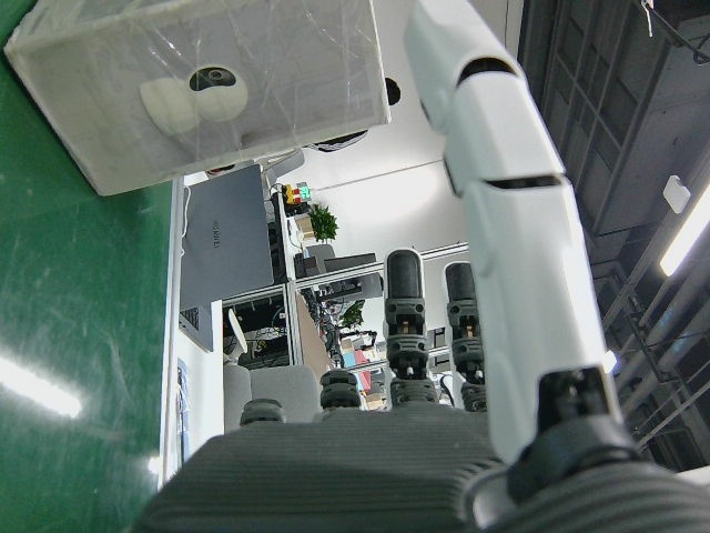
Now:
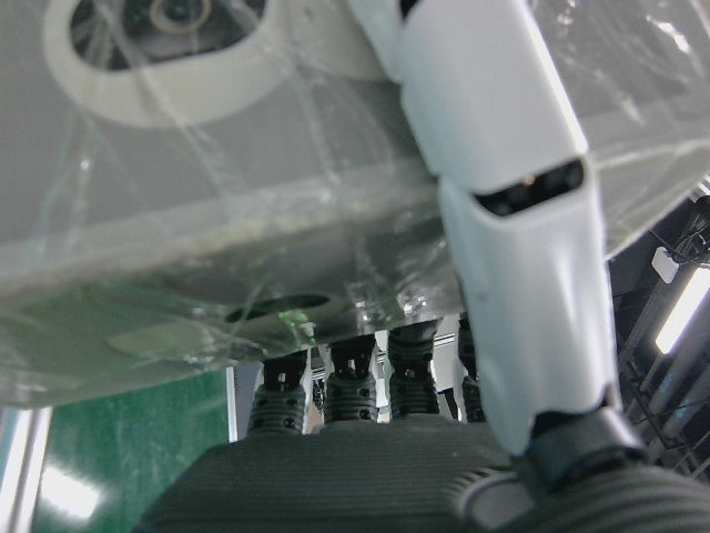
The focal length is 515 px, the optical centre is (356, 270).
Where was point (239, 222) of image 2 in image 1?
out of view
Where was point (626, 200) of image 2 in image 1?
out of view
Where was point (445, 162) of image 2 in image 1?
moved
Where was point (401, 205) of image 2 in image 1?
out of view
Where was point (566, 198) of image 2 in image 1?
moved
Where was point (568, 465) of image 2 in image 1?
on the gripper
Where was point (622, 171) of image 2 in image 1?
out of view
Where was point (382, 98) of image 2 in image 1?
out of view
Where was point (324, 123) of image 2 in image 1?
out of view
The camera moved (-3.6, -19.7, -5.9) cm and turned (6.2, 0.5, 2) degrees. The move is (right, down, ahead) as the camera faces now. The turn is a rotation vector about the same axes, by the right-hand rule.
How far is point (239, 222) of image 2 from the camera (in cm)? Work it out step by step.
Same point in image 1: out of view, so can't triangulate
Depth ≈ 11.7 cm
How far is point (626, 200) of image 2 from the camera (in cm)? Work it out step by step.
Same point in image 1: out of view, so can't triangulate
Depth ≈ 14.3 cm
